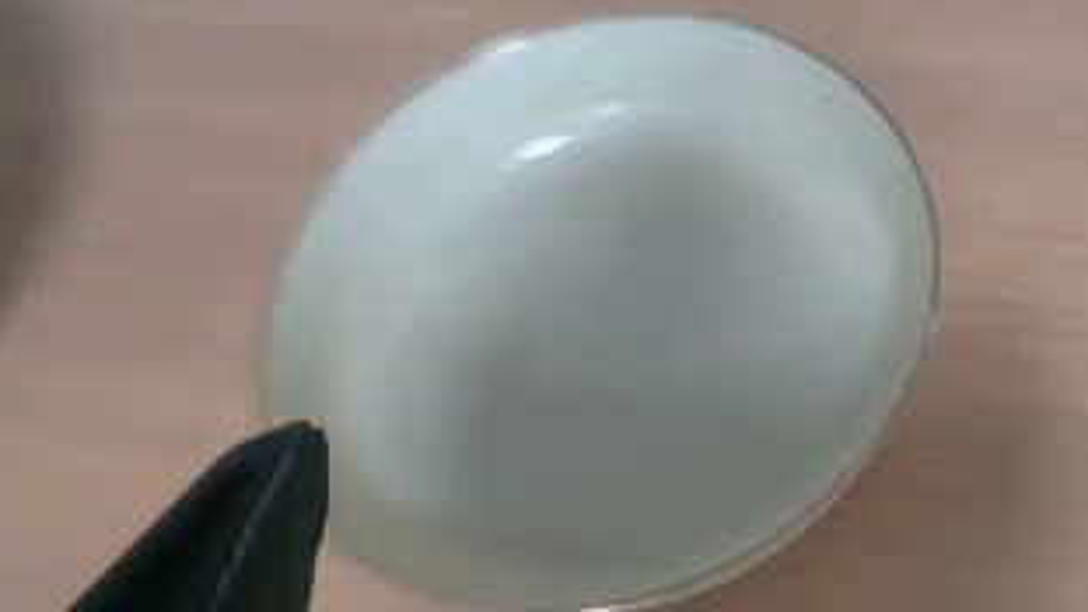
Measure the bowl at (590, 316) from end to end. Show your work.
Actual size ≈ 13.4 cm
Opposite edges: (274, 316), (935, 316)
Size in the image = 935 − 274 = 661 px
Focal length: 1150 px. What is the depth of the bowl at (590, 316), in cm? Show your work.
Distance = focal length × actual size / size in the image = 1150 × 13.4 / 661 = 23.3 cm
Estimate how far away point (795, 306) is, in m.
0.222
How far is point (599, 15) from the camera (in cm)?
27.0
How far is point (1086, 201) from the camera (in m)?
0.224
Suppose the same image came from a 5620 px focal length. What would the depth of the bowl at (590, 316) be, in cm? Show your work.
Distance = focal length × actual size / size in the image = 5620 × 13.4 / 661 = 113.9 cm
